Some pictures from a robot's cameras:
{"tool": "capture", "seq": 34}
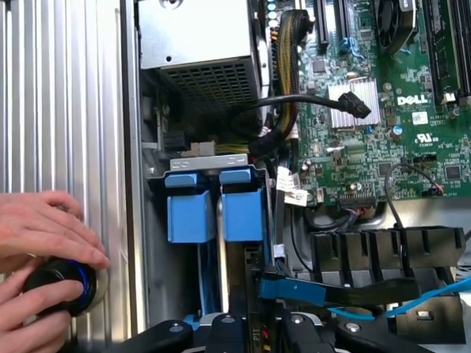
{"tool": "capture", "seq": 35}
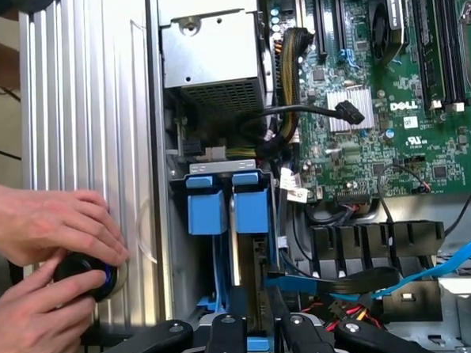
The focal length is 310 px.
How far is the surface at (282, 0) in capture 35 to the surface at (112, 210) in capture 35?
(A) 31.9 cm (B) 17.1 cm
(A) 31.9 cm

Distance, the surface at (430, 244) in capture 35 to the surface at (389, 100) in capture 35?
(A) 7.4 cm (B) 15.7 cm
(B) 15.7 cm

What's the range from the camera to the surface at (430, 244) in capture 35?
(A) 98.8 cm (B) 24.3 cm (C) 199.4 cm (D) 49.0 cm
(B) 24.3 cm

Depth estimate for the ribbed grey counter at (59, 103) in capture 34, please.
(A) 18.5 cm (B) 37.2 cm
(B) 37.2 cm

